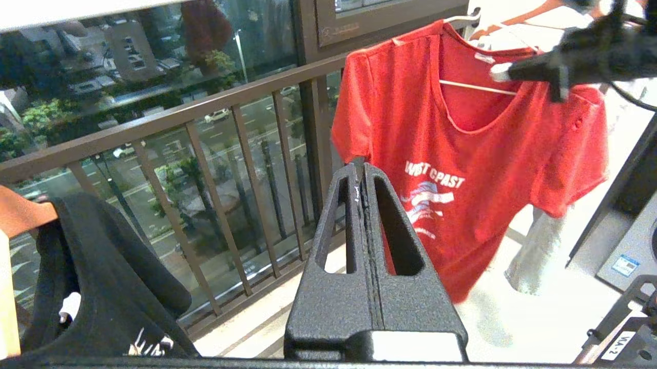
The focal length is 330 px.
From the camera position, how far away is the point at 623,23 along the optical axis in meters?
0.371

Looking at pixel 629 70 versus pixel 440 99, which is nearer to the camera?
pixel 629 70

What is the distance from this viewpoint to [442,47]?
0.569 m

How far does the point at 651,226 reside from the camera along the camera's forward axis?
1302 mm

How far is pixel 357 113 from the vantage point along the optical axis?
649mm

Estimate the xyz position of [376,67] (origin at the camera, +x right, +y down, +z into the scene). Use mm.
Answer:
(87, -217, 599)

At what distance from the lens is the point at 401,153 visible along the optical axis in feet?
2.298

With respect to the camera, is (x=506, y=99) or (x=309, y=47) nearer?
(x=506, y=99)

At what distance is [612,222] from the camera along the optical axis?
1461mm

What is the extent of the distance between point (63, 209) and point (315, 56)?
86.5cm

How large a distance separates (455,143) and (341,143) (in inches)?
9.14

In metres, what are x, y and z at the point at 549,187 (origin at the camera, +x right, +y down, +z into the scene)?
(0.415, -0.001, 0.619)

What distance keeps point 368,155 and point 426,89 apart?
0.573 ft

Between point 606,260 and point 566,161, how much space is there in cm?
121.2

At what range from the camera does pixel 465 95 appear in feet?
1.971

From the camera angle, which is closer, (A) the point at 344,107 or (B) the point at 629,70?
(B) the point at 629,70

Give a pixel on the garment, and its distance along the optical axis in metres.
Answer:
[477, 154], 0.649 metres

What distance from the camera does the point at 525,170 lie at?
62.9 centimetres
